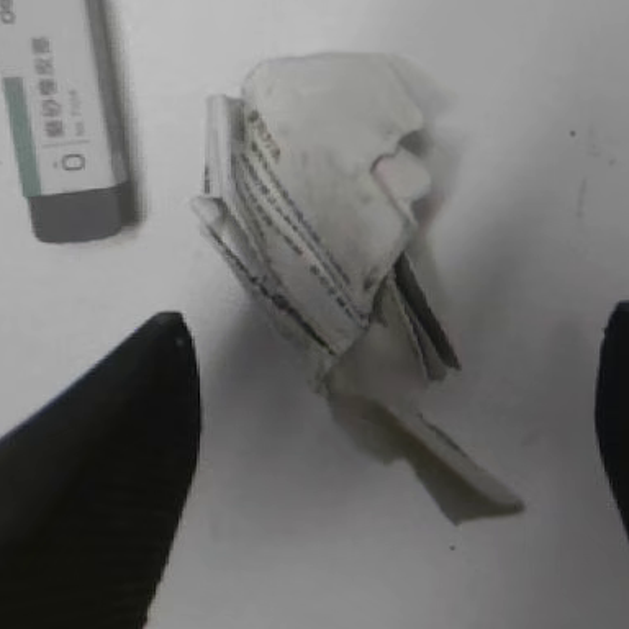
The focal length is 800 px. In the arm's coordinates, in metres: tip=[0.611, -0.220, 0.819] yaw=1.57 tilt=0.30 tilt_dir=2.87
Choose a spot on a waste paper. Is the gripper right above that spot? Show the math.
Waste paper: at (336, 253)
Where the gripper would land: (389, 320)
Offset right in the image ≈ -0.009 m
Offset up in the image ≈ 0.014 m
Image right, in the arm's axes = (cos(yaw), sin(yaw)) = (cos(1.57), sin(1.57)) = (0.001, 1.000)
Image up, in the arm's axes = (-sin(yaw), cos(yaw)) = (-1.000, 0.001)
Move = offset right × image right + offset up × image up = -0.009 × (0.001, 1.000) + 0.014 × (-1.000, 0.001) = (-0.014, -0.009) m
Goal = tip + move = (0.611, -0.220) + (-0.014, -0.009) = (0.597, -0.229) m
Distance to move = √((-0.014)² + (-0.009)²) = 0.017 m
Lined up (within 0.02 m)? 0.017 < 0.02, so yes
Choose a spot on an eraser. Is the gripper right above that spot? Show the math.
Eraser: at (49, 146)
Where the gripper would land: (389, 320)
Offset right in the image ≈ -0.057 m
Offset up in the image ≈ 0.033 m
Image right, in the arm's axes = (cos(yaw), sin(yaw)) = (cos(1.57), sin(1.57)) = (0.001, 1.000)
Image up, in the arm's axes = (-sin(yaw), cos(yaw)) = (-1.000, 0.001)
Move = offset right × image right + offset up × image up = -0.057 × (0.001, 1.000) + 0.033 × (-1.000, 0.001) = (-0.033, -0.057) m
Goal = tip + move = (0.611, -0.220) + (-0.033, -0.057) = (0.578, -0.277) m
Distance to move = √((-0.033)² + (-0.057)²) = 0.066 m
Lined up (within 0.02 m)? 0.066 ≥ 0.02, so no
